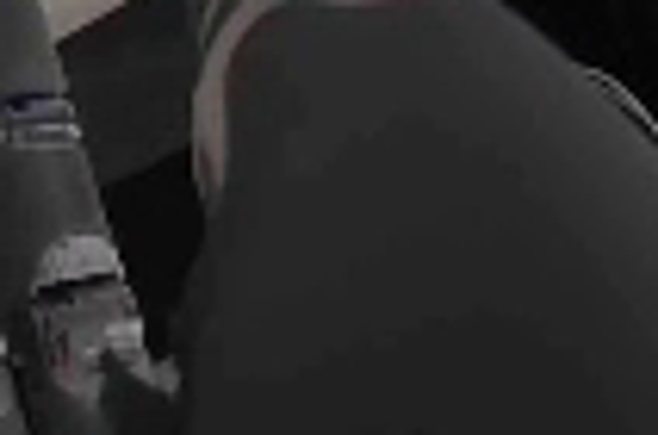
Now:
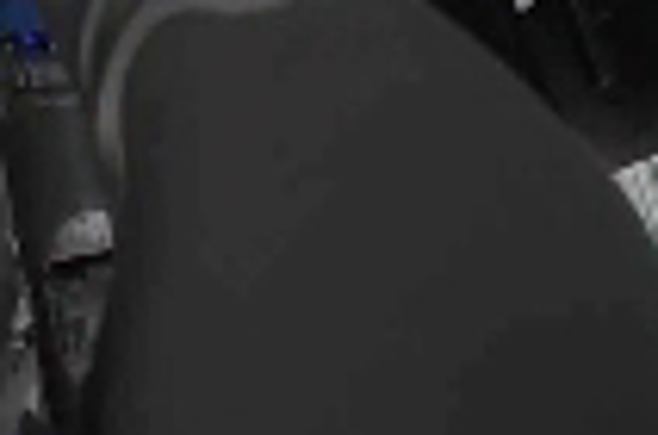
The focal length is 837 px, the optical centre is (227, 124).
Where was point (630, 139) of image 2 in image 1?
out of view
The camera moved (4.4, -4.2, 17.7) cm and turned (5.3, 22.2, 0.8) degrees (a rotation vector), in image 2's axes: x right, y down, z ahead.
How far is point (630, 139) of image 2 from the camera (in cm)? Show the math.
Match in image 1: out of view, so can't triangulate
Depth by eye: about 146.3 cm
